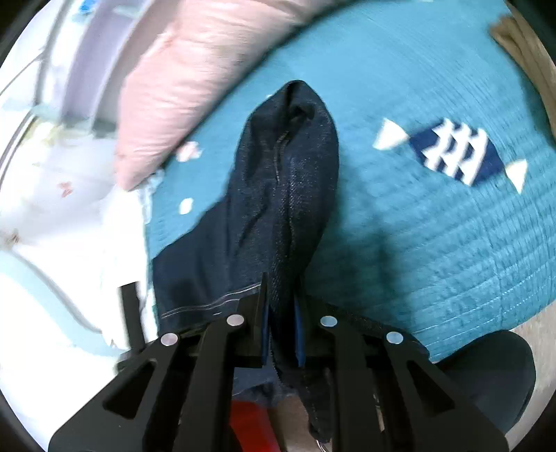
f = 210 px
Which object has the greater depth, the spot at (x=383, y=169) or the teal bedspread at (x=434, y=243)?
The spot at (x=383, y=169).
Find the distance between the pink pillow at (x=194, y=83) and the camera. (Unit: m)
0.369 metres.
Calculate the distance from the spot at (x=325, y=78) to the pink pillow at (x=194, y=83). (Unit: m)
0.290 metres.
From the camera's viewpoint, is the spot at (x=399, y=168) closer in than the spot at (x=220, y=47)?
Yes.
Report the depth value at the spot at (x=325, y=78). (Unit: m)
0.268 metres.
